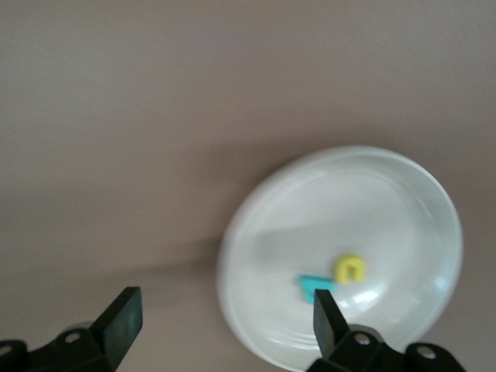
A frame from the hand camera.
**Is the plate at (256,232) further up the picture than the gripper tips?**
Yes.

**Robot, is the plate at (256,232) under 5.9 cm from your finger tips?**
No.

